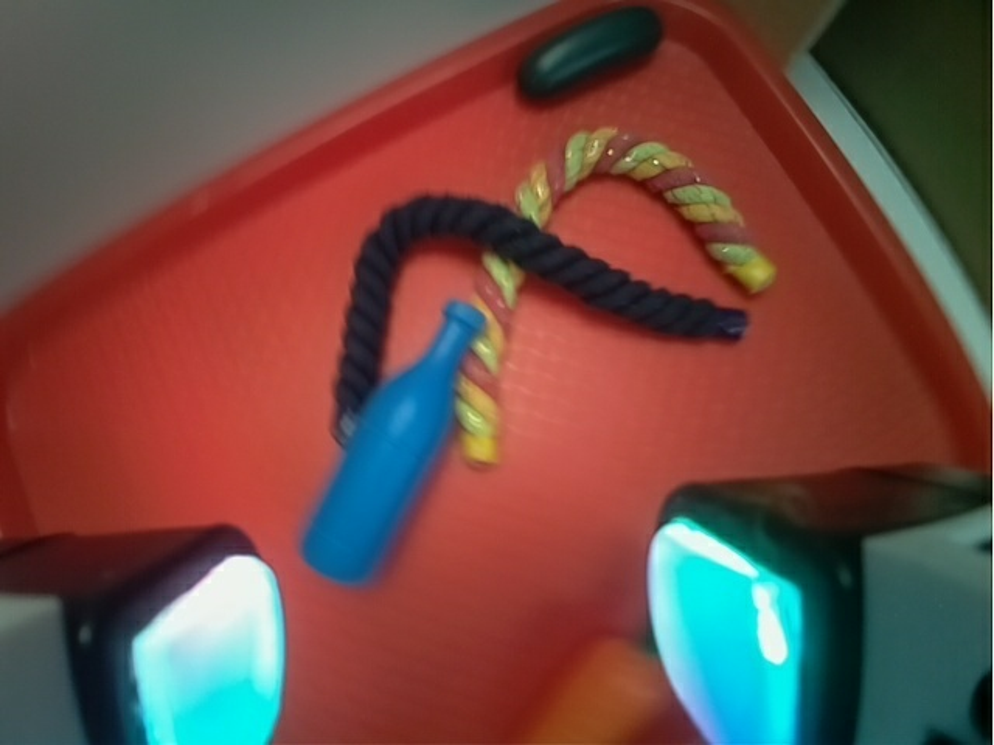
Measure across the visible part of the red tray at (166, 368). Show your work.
Physical span: about 23.7 cm
Edge pixels: (307, 129), (594, 636)
Span in the image = sqrt((594 - 307)^2 + (636 - 129)^2) = 583 px
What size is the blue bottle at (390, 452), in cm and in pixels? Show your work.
Physical span: about 10.3 cm
Edge pixels: (329, 576), (464, 305)
Span in the image = sqrt((464 - 329)^2 + (576 - 305)^2) = 303 px
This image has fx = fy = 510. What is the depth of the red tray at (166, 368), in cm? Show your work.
Depth = focal length * physical span / span in the image = 510 * 23.7 / 583 = 20.7 cm
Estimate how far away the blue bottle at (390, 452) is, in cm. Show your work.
Depth = focal length * physical span / span in the image = 510 * 10.3 / 303 = 17.3 cm
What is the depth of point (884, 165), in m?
0.219
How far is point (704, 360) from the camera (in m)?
0.204
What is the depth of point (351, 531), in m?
0.171
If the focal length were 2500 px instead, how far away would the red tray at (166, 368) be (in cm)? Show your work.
Depth = focal length * physical span / span in the image = 2500 * 23.7 / 583 = 101.6 cm
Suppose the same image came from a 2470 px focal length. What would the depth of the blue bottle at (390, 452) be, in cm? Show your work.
Depth = focal length * physical span / span in the image = 2470 * 10.3 / 303 = 84.0 cm
